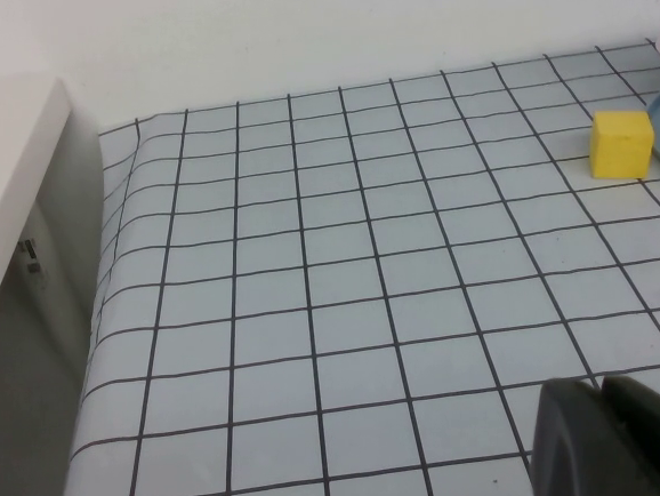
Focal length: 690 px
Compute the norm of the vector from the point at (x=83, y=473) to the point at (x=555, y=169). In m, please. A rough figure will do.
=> 0.40m
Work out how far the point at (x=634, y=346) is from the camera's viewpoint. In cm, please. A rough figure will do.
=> 40cm
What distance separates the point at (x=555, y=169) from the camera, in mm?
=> 548mm
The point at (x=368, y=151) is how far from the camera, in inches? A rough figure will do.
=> 24in
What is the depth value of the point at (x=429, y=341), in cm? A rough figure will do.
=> 42cm
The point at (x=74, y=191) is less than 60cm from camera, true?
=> no
